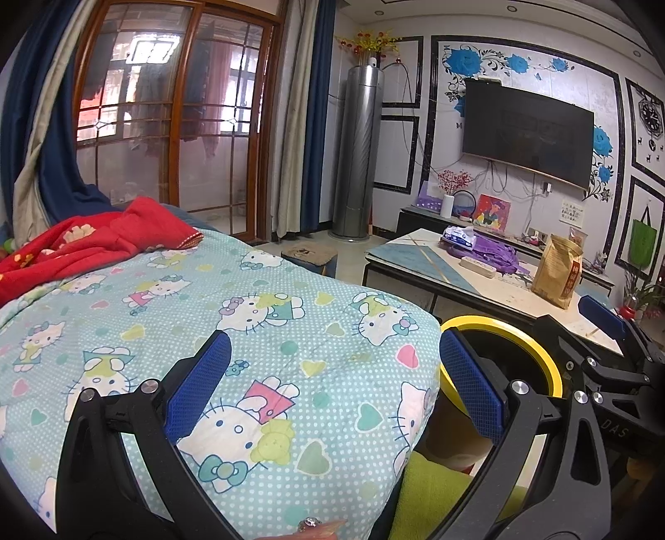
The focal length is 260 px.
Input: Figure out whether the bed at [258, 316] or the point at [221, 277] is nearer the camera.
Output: The bed at [258, 316]
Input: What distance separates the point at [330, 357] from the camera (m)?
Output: Approx. 0.273 meters
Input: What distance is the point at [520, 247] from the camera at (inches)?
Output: Approx. 60.8 inches
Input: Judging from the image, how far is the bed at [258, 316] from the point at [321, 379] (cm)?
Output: Approx. 13.9 centimeters
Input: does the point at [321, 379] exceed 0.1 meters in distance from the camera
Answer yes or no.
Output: Yes
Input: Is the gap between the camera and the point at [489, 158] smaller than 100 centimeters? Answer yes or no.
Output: No
